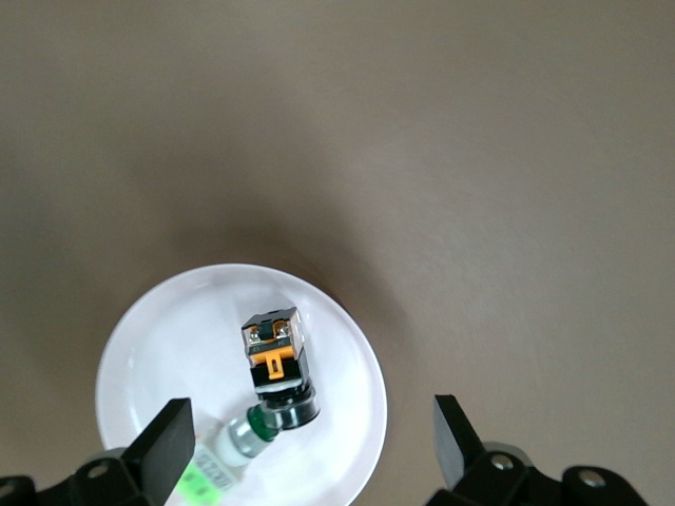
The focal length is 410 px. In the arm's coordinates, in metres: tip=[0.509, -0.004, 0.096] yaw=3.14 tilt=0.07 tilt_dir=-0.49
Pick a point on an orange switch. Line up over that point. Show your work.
Orange switch: at (275, 357)
Where the gripper would land: (330, 336)
Gap right in the image ≈ -0.029 m
Gap up in the image ≈ -0.003 m
Image right, in the arm's axes = (cos(yaw), sin(yaw)) = (cos(3.14), sin(3.14)) = (-1.000, 0.002)
Image up, in the arm's axes = (-sin(yaw), cos(yaw)) = (-0.002, -1.000)
Move = gap right * image right + gap up * image up = -0.029 * (-1.000, 0.002) + (-0.003) * (-0.002, -1.000) = (0.029, 0.003) m
Target = tip + move = (0.509, -0.004) + (0.029, 0.003) = (0.538, -0.001) m
Length of the move = sqrt(0.029^2 + 0.003^2) = 0.029 m
Lined up to begin with (within 0.02 m)? 0.029 >= 0.02, so no
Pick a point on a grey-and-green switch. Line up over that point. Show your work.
Grey-and-green switch: at (228, 452)
Where the gripper would land: (330, 336)
Gap right in the image ≈ -0.062 m
Gap up in the image ≈ -0.067 m
Image right, in the arm's axes = (cos(yaw), sin(yaw)) = (cos(3.14), sin(3.14)) = (-1.000, 0.002)
Image up, in the arm's axes = (-sin(yaw), cos(yaw)) = (-0.002, -1.000)
Move = gap right * image right + gap up * image up = -0.062 * (-1.000, 0.002) + (-0.067) * (-0.002, -1.000) = (0.062, 0.067) m
Target = tip + move = (0.509, -0.004) + (0.062, 0.067) = (0.571, 0.063) m
Length of the move = sqrt(0.062^2 + 0.067^2) = 0.091 m
Lined up to begin with (within 0.02 m)? 0.091 >= 0.02, so no
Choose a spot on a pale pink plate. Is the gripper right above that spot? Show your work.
Pale pink plate: at (148, 349)
Where the gripper would land: (330, 336)
Gap right in the image ≈ -0.119 m
Gap up in the image ≈ -0.009 m
Image right, in the arm's axes = (cos(yaw), sin(yaw)) = (cos(3.14), sin(3.14)) = (-1.000, 0.002)
Image up, in the arm's axes = (-sin(yaw), cos(yaw)) = (-0.002, -1.000)
Move = gap right * image right + gap up * image up = -0.119 * (-1.000, 0.002) + (-0.009) * (-0.002, -1.000) = (0.119, 0.009) m
Target = tip + move = (0.509, -0.004) + (0.119, 0.009) = (0.628, 0.005) m
Length of the move = sqrt(0.119^2 + 0.009^2) = 0.119 m
Lined up (within 0.02 m)? 0.119 >= 0.02, so no
